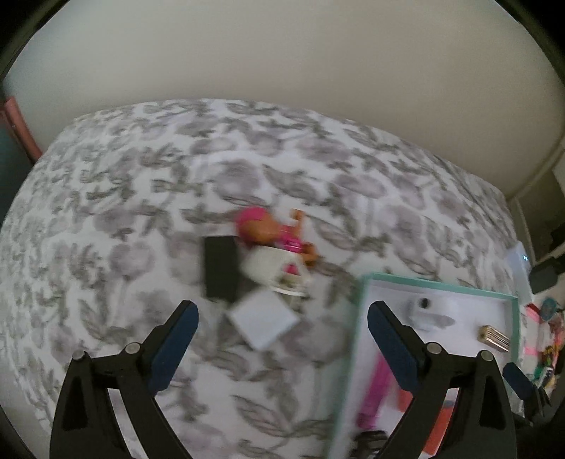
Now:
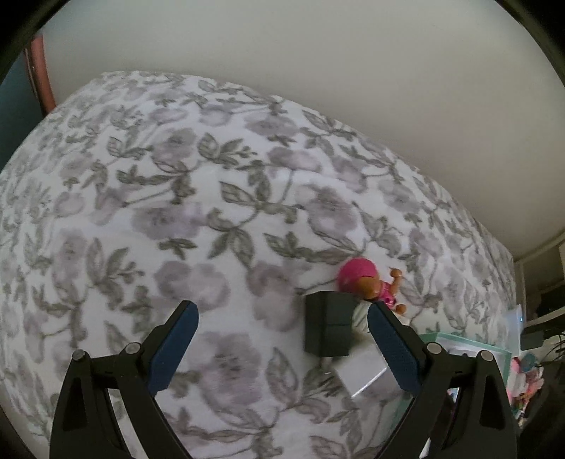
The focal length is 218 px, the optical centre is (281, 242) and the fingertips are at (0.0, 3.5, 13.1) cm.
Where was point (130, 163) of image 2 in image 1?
[94, 185]
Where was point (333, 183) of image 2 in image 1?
[243, 154]
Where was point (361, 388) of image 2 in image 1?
[266, 338]
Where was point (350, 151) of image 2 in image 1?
[268, 124]
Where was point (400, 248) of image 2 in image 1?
[316, 193]
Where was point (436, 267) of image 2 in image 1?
[372, 206]
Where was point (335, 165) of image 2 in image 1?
[250, 139]
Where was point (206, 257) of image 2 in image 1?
[139, 236]
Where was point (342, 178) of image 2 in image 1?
[254, 148]
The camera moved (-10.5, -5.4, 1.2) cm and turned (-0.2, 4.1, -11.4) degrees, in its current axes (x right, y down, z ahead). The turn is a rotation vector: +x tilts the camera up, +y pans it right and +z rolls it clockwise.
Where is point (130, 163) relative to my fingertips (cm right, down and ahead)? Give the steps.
Same point in image 1: (94, 185)
Lens distortion: too large to triangulate
Depth ≈ 20.7 cm
Right of the camera ≈ -18.6 cm
Down from the camera ≈ -9.7 cm
From the fingertips = (right, down, depth) - fingertips = (-18.6, -9.7, 20.7) - (0.0, 3.5, 13.1) = (-18.6, -13.2, 7.6) cm
Would the fingertips close on that exact spot? no
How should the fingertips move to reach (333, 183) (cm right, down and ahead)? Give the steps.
Same point in image 1: (243, 154)
Lens distortion: small
Without the rotation = (243, 154) rotated by (0.2, -4.1, 11.4) degrees = (245, 145)
Parallax in x = 245 - 333 = -88 px
Pixels from centre = 245 - 281 = -36 px
Depth = (focal length * move right - pixels from centre * move ahead) / parallax = (218 * (-10.5) - (-36) * 1.2) / (-88) = (-2289 - (-43.2)) / (-88) = -2245.8 / (-88) = 25.5 cm
Right of the camera ≈ 6.4 cm
Down from the camera ≈ -7.3 cm
From the fingertips = (right, down, depth) - fingertips = (6.4, -7.3, 25.5) - (0.0, 3.5, 13.1) = (6.4, -10.8, 12.4) cm
Would the fingertips close on that exact spot? no
